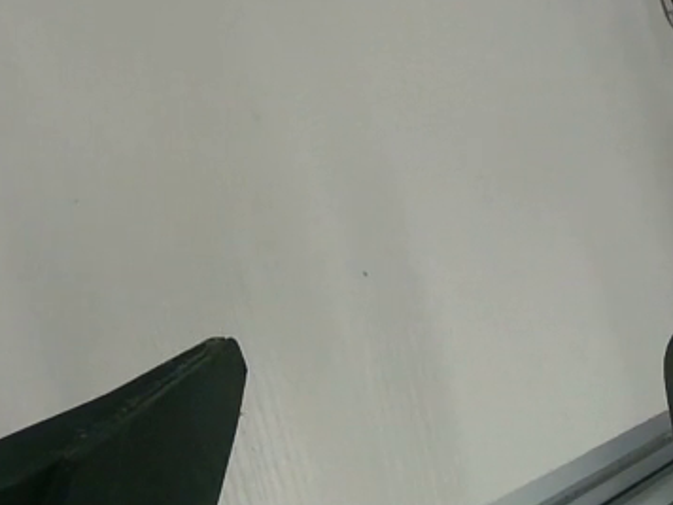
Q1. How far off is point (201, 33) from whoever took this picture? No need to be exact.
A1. Point (201, 33) lies at roughly 320 mm from the camera.

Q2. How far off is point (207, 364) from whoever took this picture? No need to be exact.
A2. Point (207, 364) lies at roughly 133 mm from the camera.

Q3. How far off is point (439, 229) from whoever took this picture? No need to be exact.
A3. Point (439, 229) lies at roughly 367 mm from the camera.

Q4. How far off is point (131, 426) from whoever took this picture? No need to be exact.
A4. Point (131, 426) lies at roughly 105 mm from the camera.

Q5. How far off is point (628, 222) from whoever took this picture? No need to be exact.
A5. Point (628, 222) lies at roughly 456 mm from the camera.

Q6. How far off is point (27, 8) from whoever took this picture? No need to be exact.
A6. Point (27, 8) lies at roughly 285 mm from the camera.

